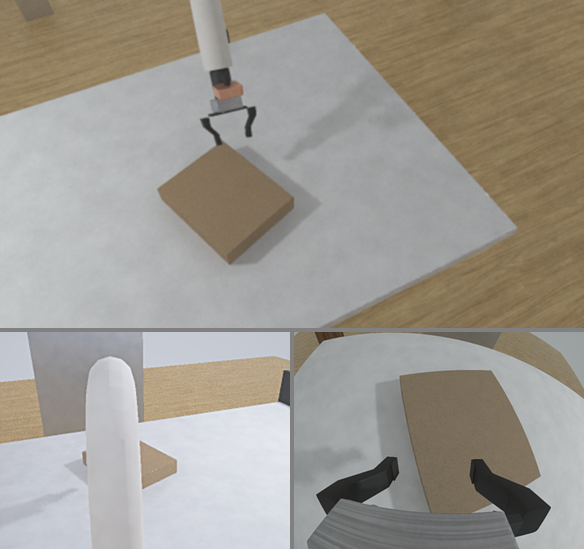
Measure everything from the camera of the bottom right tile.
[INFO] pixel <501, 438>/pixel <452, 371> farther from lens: pixel <452, 371>
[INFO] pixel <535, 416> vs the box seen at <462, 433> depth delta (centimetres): 10.9
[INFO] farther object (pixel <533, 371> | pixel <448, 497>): pixel <533, 371>
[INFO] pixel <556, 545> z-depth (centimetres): 19.3
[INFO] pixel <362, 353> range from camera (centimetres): 30.5
